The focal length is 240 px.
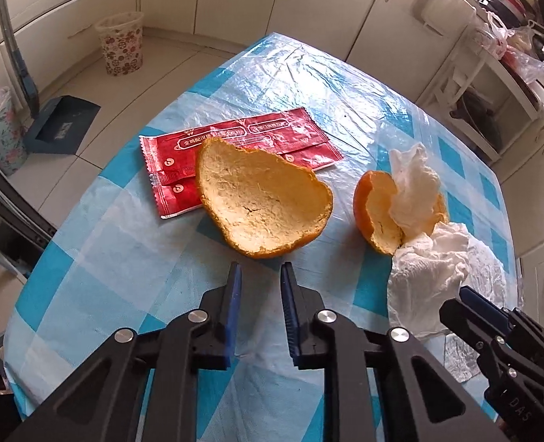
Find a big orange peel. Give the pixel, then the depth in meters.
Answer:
(263, 205), 0.141 meters

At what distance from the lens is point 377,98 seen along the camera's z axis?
0.28 meters

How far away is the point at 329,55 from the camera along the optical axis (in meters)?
0.30

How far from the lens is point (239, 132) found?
184mm

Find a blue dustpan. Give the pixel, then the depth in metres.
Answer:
[62,126], 0.577 metres

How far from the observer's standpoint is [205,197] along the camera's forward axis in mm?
131

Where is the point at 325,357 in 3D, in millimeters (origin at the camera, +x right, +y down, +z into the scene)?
(17, 43, 67)

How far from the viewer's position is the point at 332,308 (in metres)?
0.14

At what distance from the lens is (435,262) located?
123 millimetres

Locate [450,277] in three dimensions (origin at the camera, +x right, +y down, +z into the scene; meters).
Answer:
(0.110, 0.036, 0.118)

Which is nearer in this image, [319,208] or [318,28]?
[319,208]

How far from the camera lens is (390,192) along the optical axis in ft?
0.56

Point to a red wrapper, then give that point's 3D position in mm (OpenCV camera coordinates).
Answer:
(259,137), at (-9, -66, 187)

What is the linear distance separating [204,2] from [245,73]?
1.01m

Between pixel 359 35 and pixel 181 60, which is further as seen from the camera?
pixel 181 60

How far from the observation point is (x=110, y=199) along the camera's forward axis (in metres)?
0.13

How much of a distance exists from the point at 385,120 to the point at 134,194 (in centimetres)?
27.9

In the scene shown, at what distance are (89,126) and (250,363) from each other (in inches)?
35.30

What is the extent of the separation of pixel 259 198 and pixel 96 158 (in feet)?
2.36

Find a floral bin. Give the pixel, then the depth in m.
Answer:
(121, 45), 0.638 m

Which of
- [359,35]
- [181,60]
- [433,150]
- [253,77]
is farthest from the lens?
[181,60]
